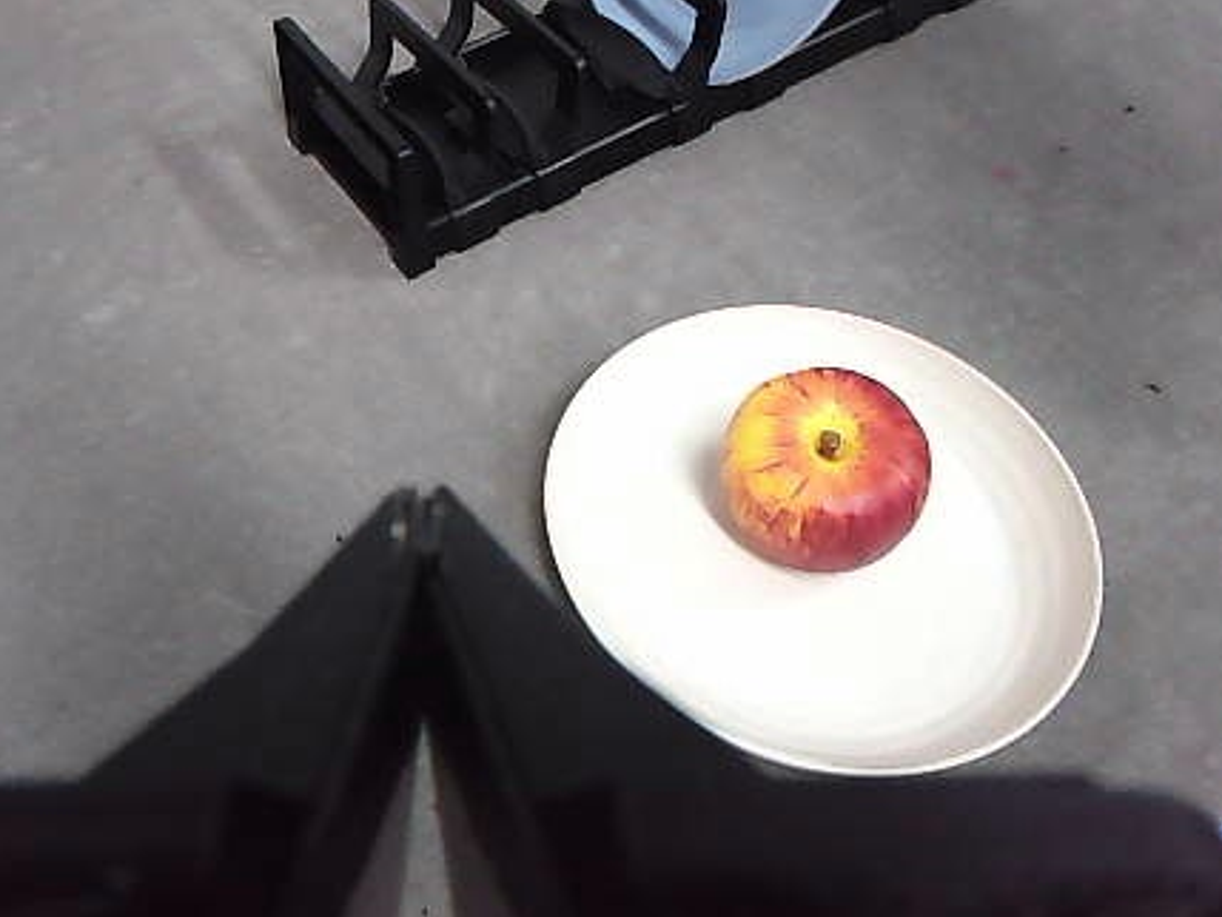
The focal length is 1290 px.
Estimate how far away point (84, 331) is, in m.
0.591
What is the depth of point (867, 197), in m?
0.628
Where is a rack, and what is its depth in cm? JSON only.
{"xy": [460, 140], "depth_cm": 64.7}
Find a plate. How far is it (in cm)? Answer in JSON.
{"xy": [901, 664], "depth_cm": 46.3}
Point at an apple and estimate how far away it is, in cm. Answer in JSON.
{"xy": [827, 465], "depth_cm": 47.0}
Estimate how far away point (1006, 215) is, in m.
0.616
